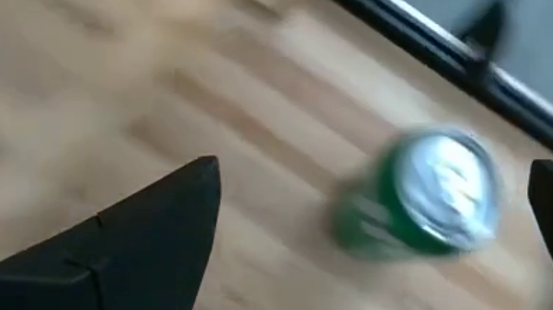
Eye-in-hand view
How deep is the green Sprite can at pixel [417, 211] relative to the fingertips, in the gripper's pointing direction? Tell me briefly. Something like 3.3 inches.
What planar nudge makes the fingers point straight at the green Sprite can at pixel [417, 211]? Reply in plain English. Needs 0.9 inches right and 2.7 inches down to point at the green Sprite can at pixel [417, 211].
